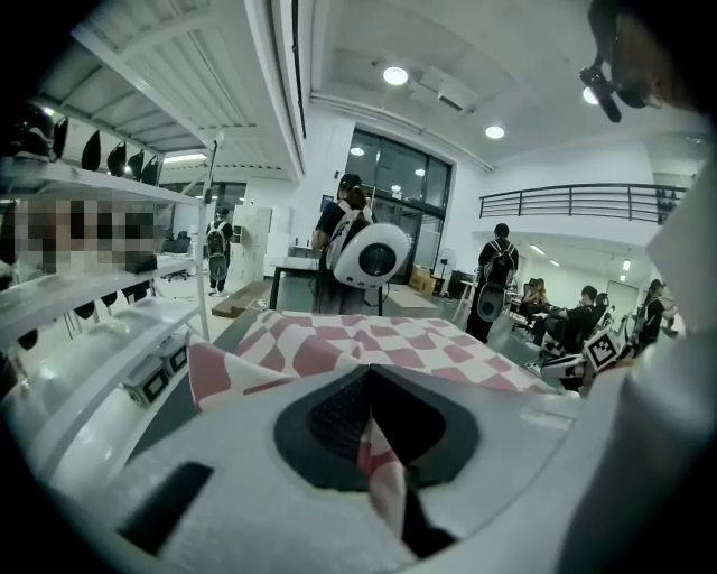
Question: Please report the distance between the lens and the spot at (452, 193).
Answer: Maybe 5.00 m.

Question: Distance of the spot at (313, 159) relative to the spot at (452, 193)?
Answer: It's about 4.51 m.

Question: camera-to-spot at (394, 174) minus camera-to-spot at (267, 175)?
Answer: Roughly 1.10 m farther from the camera.

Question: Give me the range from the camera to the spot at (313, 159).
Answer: That's 3.77 m.

